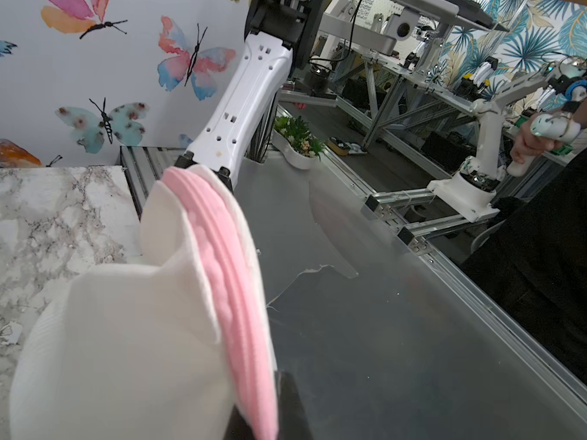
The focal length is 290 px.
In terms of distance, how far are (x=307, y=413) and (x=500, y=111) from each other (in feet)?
2.653

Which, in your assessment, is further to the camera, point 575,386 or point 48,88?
point 575,386

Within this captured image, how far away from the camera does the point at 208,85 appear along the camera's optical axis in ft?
1.978

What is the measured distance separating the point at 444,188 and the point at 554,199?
0.226 m

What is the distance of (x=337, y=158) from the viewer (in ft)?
3.014

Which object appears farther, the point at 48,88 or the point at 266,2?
the point at 48,88

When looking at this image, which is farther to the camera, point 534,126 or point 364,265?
point 534,126

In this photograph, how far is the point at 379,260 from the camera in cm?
60.1

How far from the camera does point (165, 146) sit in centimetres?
63.1

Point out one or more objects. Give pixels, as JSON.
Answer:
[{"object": "laundry bag", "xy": [123, 353]}]

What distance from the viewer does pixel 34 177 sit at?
432mm

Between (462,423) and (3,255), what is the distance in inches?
24.44

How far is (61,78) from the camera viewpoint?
44.8 cm

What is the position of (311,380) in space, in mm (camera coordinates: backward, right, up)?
(-364, 20, -187)

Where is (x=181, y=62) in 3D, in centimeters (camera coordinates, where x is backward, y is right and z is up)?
(-54.5, -21.9, 28.7)

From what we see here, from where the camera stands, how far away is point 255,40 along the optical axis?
37.6 cm

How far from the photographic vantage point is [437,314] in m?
0.543

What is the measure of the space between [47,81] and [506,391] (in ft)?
2.807
